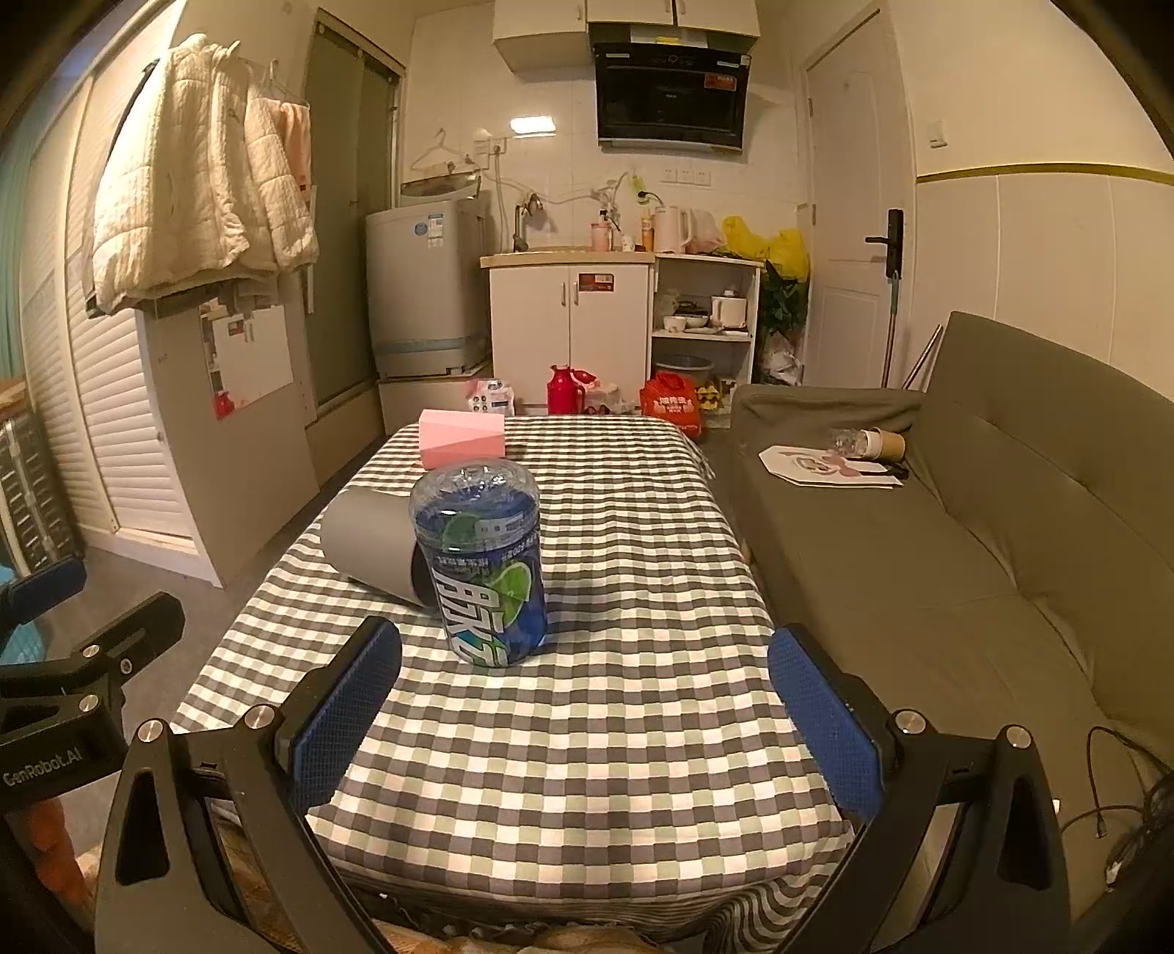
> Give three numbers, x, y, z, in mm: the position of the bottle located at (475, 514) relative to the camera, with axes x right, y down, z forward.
(-55, 11, 220)
